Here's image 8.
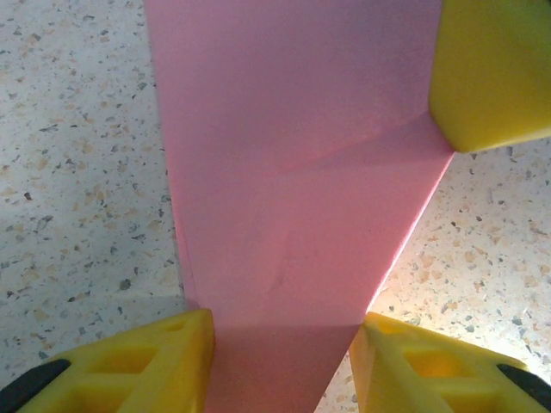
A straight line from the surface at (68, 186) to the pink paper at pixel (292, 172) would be 3.1 in long.
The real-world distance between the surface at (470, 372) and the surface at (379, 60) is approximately 4.1 in.
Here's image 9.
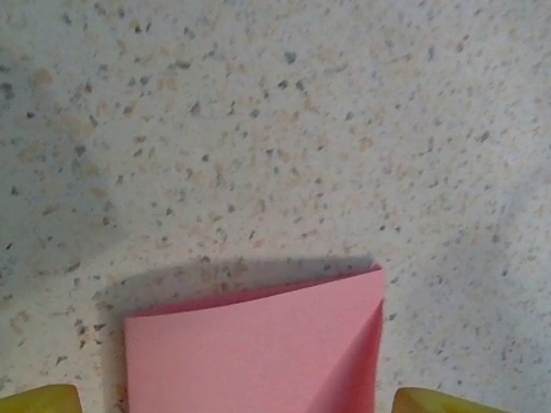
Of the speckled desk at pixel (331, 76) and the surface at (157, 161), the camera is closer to the surface at (157, 161).
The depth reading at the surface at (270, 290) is 5.7 in.
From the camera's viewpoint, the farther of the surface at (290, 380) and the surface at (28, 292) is the surface at (290, 380).
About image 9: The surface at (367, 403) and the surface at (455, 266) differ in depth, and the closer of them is the surface at (367, 403).
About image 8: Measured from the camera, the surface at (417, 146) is 4.4 in away.
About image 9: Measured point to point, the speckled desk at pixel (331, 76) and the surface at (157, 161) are 2.7 in apart.
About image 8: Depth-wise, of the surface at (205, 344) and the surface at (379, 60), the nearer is the surface at (205, 344).
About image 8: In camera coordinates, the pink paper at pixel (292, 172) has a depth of 4.4 in.
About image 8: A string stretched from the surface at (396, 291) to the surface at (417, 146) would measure 1.9 in.
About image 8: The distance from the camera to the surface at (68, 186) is 4.6 in.
